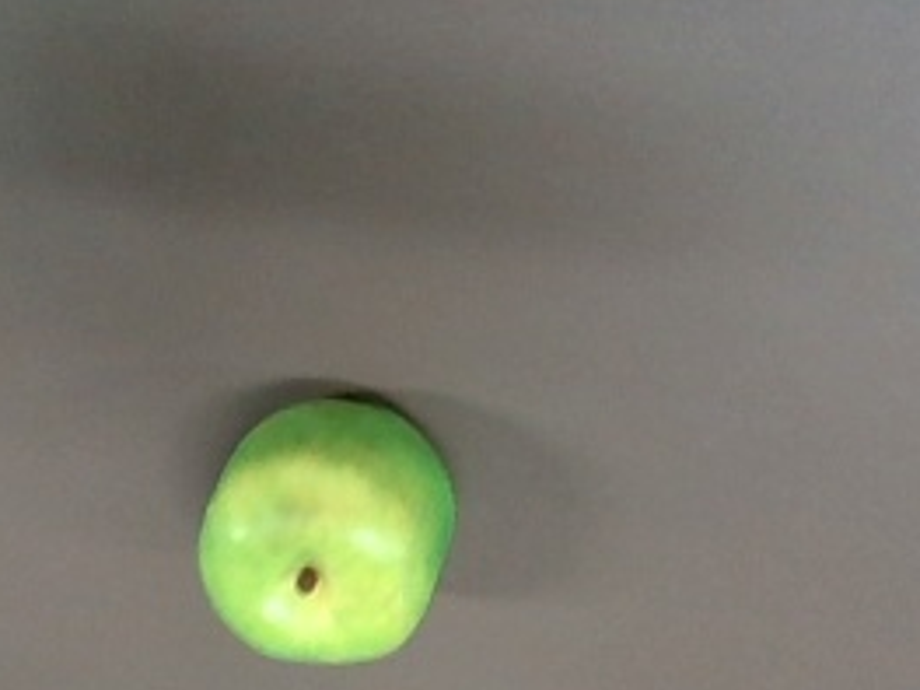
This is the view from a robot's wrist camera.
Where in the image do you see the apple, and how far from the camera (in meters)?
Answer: (327, 527), 0.401 meters
